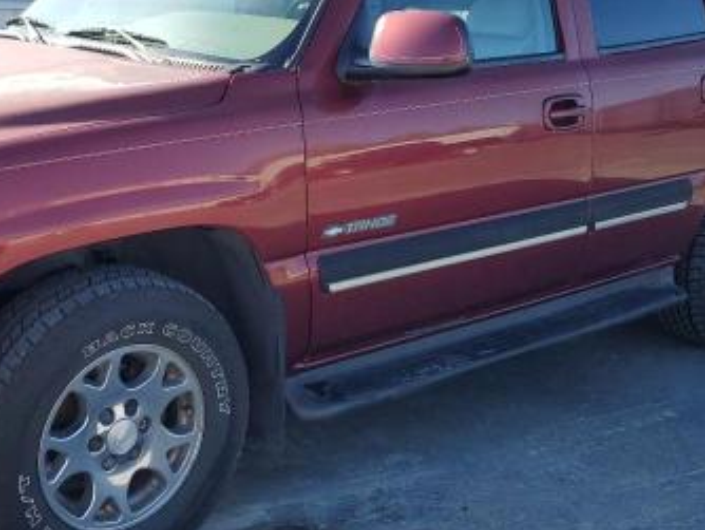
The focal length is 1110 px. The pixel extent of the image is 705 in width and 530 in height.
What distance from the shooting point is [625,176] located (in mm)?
4325

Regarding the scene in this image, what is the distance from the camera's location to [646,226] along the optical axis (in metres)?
4.53

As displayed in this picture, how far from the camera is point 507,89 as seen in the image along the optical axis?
377cm

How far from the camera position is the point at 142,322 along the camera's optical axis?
9.50ft

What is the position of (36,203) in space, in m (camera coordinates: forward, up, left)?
(2.66, 0.15, 0.77)

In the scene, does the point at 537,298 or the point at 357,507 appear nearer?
the point at 357,507

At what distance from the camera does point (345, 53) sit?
10.8 feet

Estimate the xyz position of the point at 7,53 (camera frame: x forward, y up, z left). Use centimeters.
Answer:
(356, 70, 114)

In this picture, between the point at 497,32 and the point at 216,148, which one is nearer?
the point at 216,148

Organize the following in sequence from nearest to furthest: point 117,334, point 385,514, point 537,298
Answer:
point 117,334 → point 385,514 → point 537,298

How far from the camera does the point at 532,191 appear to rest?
3935mm

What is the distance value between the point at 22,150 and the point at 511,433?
2.26m

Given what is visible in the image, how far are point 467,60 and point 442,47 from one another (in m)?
0.15

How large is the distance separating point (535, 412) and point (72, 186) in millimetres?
2319

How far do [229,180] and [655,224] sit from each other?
7.14ft

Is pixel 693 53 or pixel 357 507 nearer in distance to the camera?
pixel 357 507

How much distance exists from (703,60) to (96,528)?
10.0ft

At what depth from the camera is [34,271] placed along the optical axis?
9.35 feet

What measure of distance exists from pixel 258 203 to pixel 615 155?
1.68 m

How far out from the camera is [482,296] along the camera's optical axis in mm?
3940

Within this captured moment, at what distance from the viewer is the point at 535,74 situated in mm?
3887

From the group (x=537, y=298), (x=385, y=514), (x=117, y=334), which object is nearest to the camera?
(x=117, y=334)

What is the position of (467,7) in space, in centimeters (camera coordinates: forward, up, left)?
(379, 87, -39)
